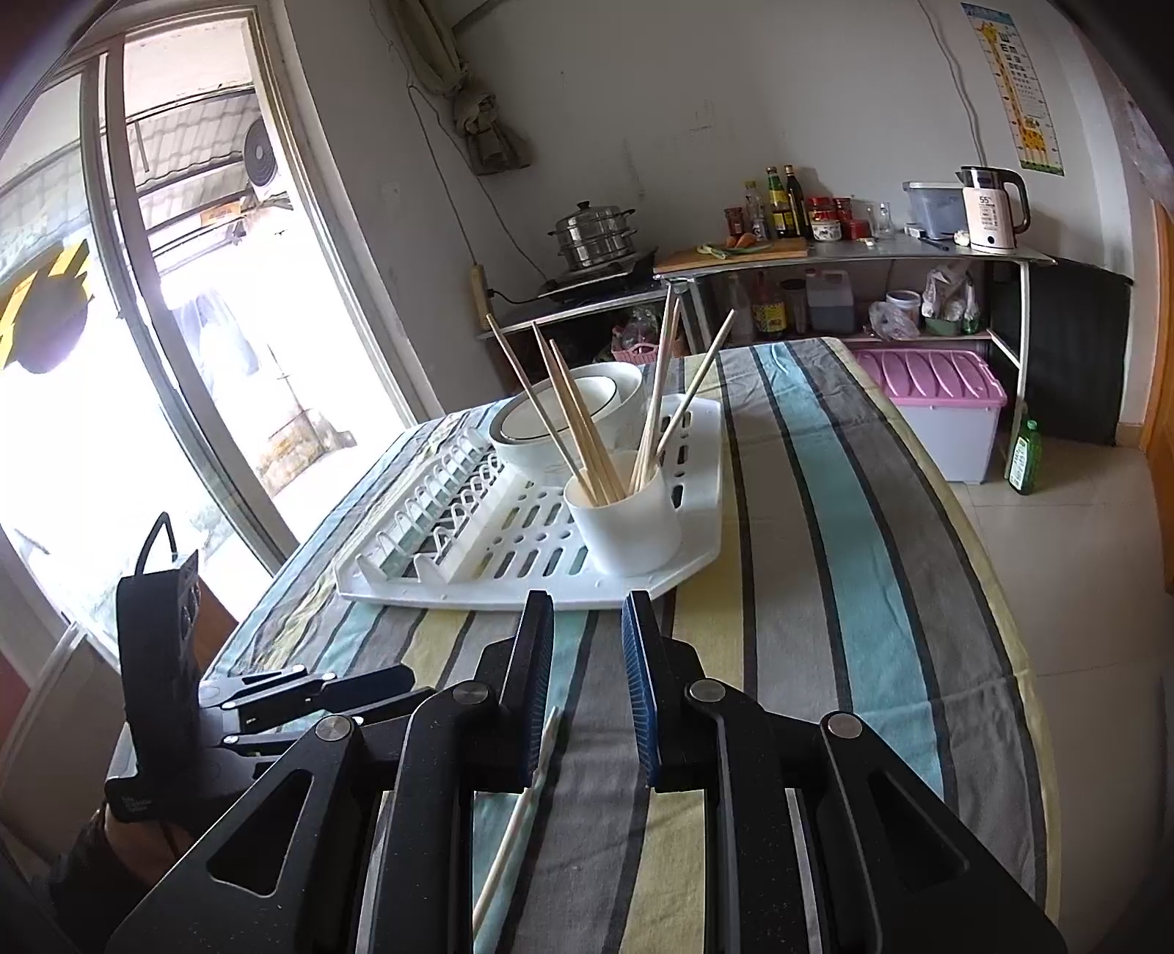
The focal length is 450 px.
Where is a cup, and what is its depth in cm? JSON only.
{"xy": [633, 534], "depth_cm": 28.4}
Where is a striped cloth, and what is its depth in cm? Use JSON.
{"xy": [850, 588], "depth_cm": 24.3}
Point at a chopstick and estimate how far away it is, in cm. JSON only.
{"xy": [666, 435], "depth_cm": 28.3}
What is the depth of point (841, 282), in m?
1.171
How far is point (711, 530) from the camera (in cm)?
30.0
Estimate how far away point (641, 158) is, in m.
1.296
